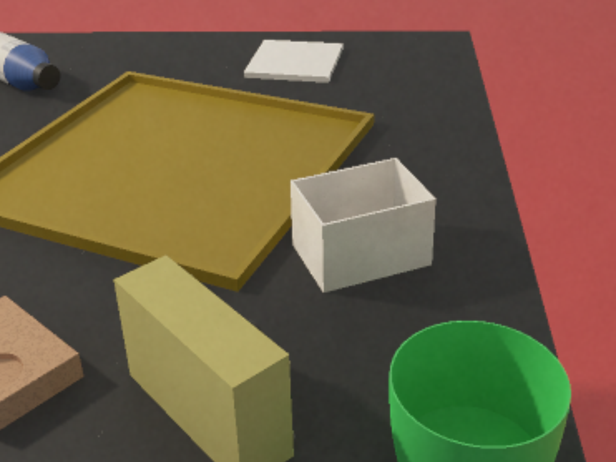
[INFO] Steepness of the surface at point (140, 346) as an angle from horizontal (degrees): 90
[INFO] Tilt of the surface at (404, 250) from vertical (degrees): 0
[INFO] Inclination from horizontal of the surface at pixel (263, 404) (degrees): 90
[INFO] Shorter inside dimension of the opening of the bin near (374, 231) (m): 0.07
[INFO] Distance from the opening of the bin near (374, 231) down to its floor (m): 0.06
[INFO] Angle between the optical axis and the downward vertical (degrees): 56
